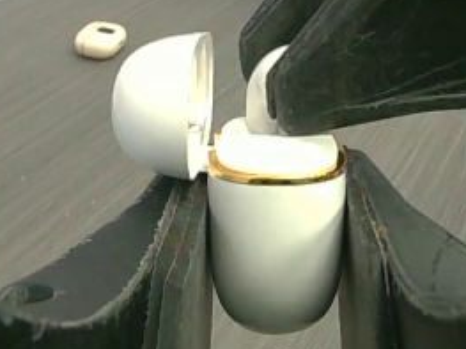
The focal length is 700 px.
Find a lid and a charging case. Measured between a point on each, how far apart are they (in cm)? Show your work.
Lid: pixel (162, 87), depth ≈ 10.2 cm
Charging case: pixel (277, 188), depth ≈ 10.3 cm
Gap across the image ≈ 2.2 cm
Depth gap = 10.3 − 10.2 = 0.1 cm
Total distance = √(gap across the image² + depth gap²) = √(2.2² + 0.1²) = 2.2 cm
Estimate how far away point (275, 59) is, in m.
0.14
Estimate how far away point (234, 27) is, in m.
0.80
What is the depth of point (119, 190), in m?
0.54
